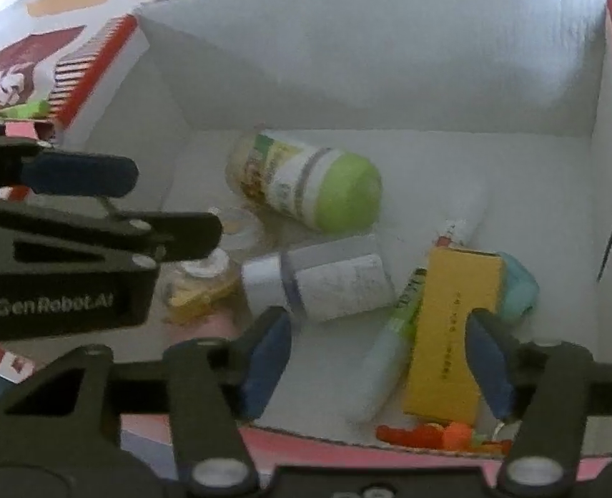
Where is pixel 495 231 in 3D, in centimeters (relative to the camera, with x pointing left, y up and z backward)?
(-10.0, 0.8, -27.0)

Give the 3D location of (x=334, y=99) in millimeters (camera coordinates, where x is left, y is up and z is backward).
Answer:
(-17, 91, -317)

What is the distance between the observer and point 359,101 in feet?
1.031

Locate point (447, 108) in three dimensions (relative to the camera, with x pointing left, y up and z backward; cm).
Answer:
(-8.3, 8.3, -29.8)

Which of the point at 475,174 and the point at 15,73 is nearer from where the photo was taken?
the point at 475,174

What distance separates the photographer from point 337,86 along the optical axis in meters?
0.309

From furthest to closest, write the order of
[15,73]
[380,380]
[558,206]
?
[15,73] > [558,206] > [380,380]

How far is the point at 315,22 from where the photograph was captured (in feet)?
0.900

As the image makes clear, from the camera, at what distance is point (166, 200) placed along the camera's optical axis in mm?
349

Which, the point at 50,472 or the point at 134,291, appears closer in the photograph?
the point at 50,472

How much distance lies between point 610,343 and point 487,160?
13.9 centimetres

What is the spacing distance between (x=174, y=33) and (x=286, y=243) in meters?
0.147

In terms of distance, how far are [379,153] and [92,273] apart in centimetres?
22.5

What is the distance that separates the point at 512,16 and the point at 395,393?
193mm

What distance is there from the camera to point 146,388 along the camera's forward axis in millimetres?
90

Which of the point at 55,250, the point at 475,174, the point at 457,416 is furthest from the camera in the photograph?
the point at 475,174

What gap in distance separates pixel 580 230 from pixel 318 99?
0.572ft

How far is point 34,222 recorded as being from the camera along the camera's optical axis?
0.133 m

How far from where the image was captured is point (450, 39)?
10.14 inches

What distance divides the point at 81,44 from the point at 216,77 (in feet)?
0.932

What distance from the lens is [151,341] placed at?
29.1cm

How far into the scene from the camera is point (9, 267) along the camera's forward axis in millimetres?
109

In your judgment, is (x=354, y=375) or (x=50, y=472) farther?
(x=354, y=375)
